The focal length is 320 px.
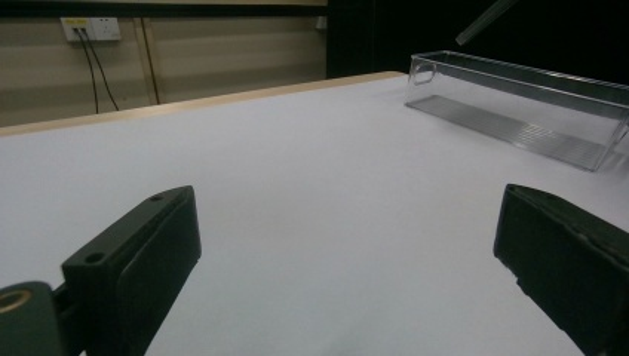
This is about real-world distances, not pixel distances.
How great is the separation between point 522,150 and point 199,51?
144.5cm

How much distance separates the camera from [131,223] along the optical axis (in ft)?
0.234

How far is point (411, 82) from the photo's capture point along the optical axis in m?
0.471

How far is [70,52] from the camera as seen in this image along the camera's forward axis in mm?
1164

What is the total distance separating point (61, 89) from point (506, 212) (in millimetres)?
1535

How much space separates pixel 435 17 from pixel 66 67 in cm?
141.2

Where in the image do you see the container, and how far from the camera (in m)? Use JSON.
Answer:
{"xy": [521, 104], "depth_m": 0.367}

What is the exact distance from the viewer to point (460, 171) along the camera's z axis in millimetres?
329

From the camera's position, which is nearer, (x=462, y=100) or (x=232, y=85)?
(x=462, y=100)

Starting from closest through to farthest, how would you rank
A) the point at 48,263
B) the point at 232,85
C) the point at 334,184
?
the point at 48,263 < the point at 334,184 < the point at 232,85

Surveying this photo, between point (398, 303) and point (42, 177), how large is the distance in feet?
1.001

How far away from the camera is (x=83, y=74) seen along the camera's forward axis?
1.219m

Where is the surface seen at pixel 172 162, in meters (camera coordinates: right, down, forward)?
(-0.137, -0.015, 0.310)

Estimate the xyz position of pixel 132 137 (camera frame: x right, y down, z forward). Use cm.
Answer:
(-19.8, -4.5, 34.8)

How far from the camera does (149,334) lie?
70 mm

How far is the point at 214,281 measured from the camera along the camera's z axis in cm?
19.5

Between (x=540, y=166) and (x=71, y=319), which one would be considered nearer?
(x=71, y=319)

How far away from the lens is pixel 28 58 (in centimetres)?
110.2
